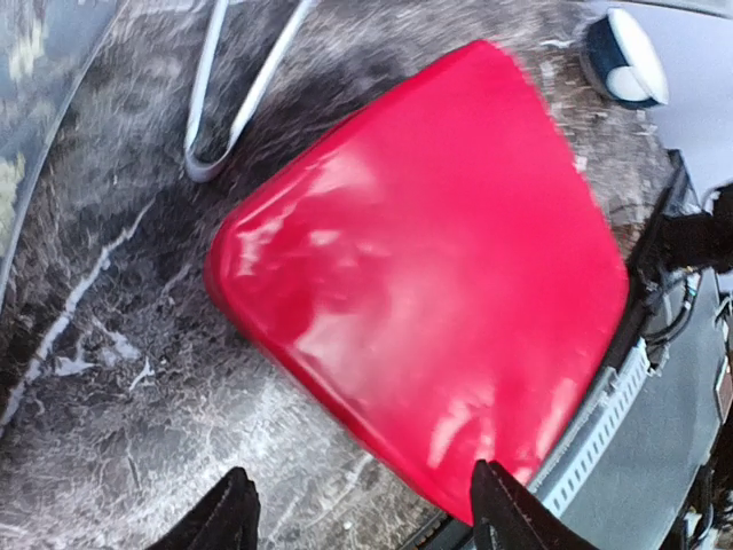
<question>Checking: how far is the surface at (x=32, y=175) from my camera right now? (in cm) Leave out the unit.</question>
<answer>13.6</answer>
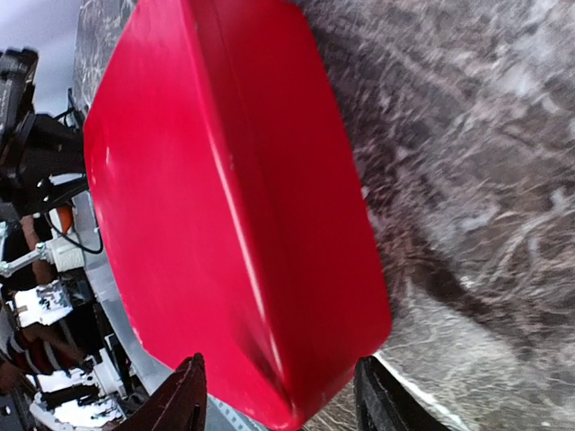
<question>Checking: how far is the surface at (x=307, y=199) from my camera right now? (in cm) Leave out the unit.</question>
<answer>9.9</answer>
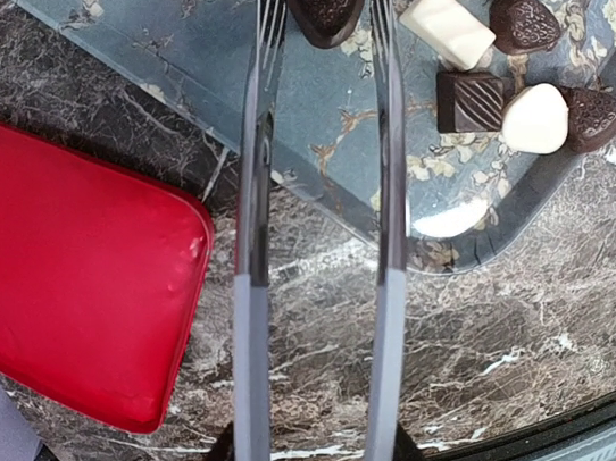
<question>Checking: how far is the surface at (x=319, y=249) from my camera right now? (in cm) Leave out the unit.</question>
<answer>18.8</answer>
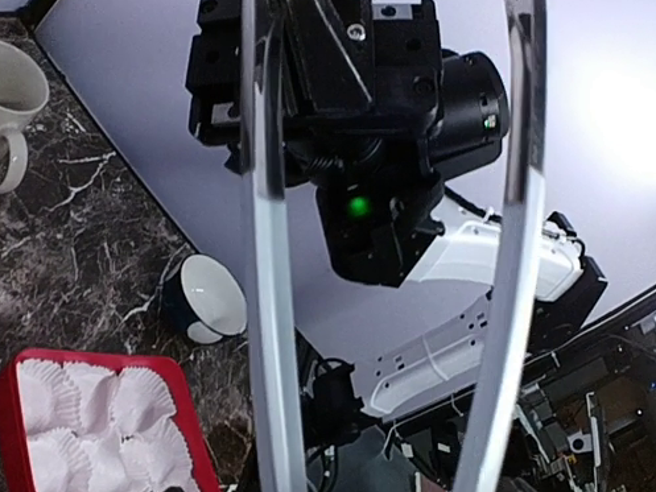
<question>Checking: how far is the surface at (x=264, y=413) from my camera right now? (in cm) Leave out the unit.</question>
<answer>8.2</answer>
